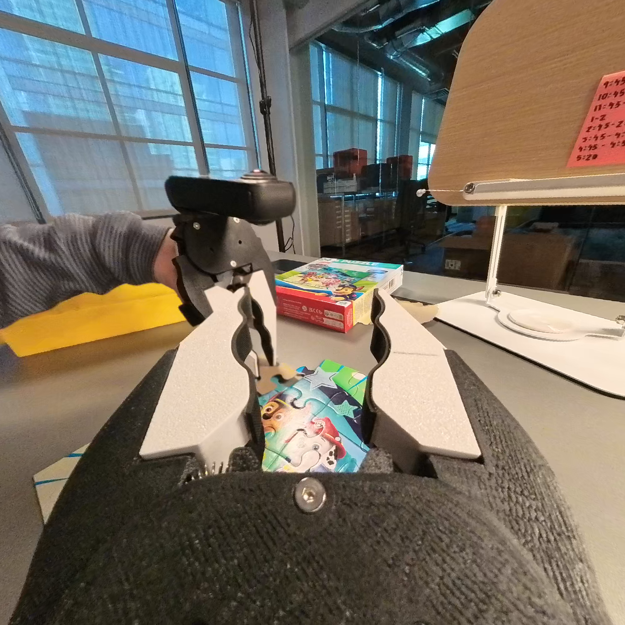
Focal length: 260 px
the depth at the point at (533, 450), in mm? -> About 61 mm from the camera.
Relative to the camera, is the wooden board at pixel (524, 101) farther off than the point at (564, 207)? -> Nope
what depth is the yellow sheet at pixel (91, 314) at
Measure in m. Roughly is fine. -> 0.35 m from the camera.
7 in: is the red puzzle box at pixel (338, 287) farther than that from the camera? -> Yep
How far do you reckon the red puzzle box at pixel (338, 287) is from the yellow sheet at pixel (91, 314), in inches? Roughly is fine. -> They're about 14 in apart.
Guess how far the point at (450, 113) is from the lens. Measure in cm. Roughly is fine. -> The point at (450, 113) sits about 35 cm away.
